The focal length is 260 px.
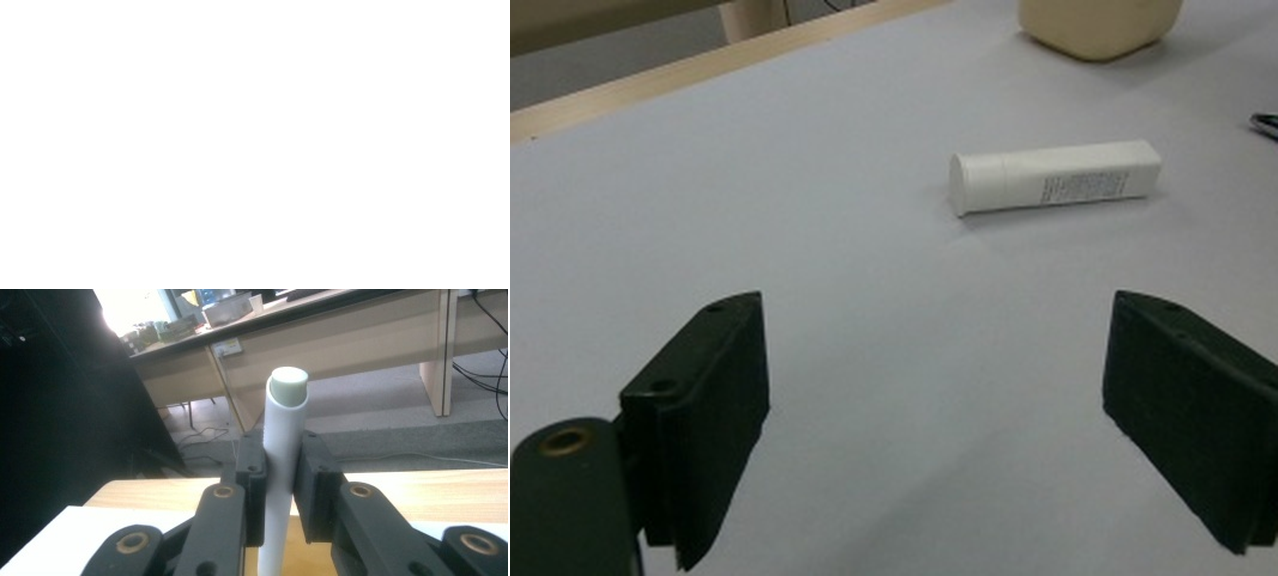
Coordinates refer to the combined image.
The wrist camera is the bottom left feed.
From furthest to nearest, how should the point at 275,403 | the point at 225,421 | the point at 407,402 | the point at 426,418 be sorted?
the point at 225,421 → the point at 407,402 → the point at 426,418 → the point at 275,403

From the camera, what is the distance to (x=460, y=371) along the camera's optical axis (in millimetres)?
1790

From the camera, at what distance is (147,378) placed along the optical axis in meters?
1.888

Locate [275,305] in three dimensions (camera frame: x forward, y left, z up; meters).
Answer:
(1.530, -0.125, 0.753)

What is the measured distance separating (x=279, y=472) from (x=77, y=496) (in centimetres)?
146.7

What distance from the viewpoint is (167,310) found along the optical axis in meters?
3.288

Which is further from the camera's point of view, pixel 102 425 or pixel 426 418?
pixel 426 418

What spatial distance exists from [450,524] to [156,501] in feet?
1.474

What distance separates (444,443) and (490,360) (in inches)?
36.92

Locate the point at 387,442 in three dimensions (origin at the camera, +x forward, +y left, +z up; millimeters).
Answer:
(1503, -775, -58)

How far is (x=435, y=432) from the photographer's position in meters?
1.416

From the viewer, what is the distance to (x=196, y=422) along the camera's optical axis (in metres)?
2.419

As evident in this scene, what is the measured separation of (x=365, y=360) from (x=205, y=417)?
1.473 metres

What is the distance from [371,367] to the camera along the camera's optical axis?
149.6 cm

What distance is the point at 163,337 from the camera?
1.778 meters

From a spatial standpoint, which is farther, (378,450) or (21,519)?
(378,450)

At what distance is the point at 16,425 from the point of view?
3.473 feet
